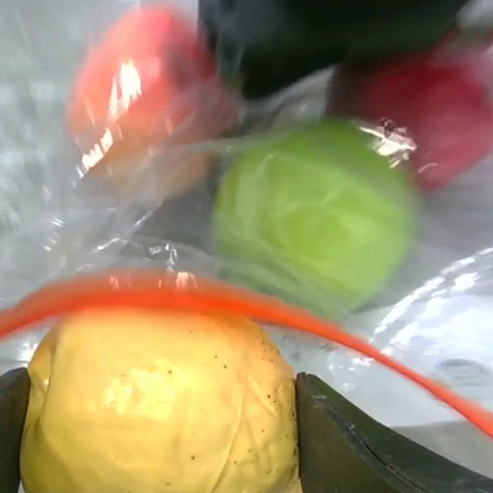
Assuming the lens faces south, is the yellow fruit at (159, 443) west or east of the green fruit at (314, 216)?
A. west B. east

B. east

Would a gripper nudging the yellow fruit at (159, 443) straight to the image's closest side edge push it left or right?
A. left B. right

A. left

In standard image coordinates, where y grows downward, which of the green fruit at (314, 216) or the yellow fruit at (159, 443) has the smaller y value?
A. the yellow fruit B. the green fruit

B. the green fruit

